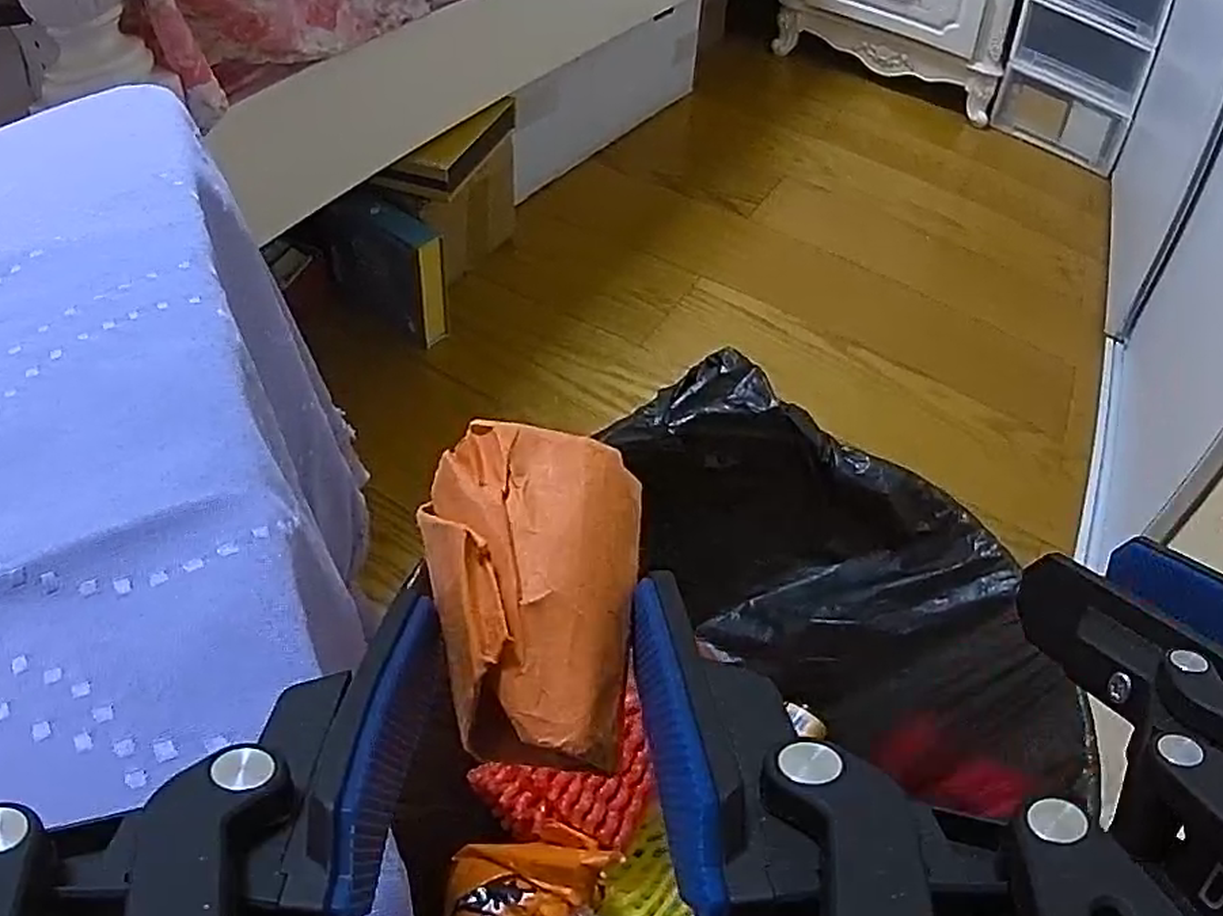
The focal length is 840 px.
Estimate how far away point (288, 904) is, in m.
0.061
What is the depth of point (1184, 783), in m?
0.064
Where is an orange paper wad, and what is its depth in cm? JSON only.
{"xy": [534, 519], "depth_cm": 11.7}
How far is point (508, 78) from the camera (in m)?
1.045
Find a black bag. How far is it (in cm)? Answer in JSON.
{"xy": [835, 573], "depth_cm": 34.3}
